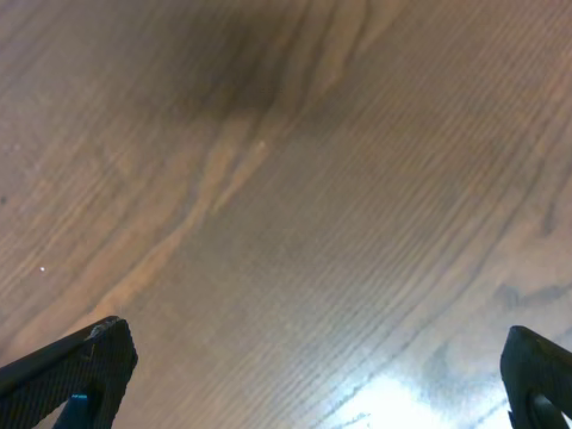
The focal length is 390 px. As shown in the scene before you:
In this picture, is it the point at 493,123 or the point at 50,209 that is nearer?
the point at 493,123

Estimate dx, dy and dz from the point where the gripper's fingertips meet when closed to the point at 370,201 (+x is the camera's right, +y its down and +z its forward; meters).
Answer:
(0.053, -0.043, 0.174)

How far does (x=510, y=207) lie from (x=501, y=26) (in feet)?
0.410

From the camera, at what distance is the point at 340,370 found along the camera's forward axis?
0.272m

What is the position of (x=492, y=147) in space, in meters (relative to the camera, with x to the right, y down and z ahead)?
(0.142, -0.046, 0.255)

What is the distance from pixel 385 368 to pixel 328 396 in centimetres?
4.5

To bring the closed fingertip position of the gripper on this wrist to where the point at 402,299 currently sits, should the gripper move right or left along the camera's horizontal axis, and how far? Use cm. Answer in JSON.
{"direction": "right", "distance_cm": 7.5}

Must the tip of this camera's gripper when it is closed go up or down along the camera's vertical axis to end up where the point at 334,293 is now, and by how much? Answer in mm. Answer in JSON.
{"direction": "down", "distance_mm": 22}

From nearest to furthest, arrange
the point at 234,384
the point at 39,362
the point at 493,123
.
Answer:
the point at 39,362, the point at 493,123, the point at 234,384

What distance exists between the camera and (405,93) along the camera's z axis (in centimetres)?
26.5

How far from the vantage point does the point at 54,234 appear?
1.017 feet

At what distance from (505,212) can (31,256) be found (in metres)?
0.354

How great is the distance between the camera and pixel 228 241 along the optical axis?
286 millimetres

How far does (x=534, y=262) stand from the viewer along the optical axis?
0.819ft

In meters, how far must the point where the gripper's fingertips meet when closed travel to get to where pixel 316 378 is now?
0.198

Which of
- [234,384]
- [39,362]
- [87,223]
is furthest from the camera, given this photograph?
[87,223]

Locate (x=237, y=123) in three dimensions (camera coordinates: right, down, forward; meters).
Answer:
(-0.035, -0.067, 0.285)

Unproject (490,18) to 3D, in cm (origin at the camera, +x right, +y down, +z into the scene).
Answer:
(14.1, -13.6, 25.5)

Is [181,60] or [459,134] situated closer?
[459,134]

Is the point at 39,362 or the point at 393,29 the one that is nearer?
the point at 39,362

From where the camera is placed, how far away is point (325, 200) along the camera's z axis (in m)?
0.274

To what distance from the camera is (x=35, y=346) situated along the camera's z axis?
31.2cm

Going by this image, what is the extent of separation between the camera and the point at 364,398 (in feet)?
0.882

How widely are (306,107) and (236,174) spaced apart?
70 millimetres

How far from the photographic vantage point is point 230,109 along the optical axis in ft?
0.939

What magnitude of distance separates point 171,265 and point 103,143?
10.7 cm

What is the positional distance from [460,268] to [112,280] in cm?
25.5
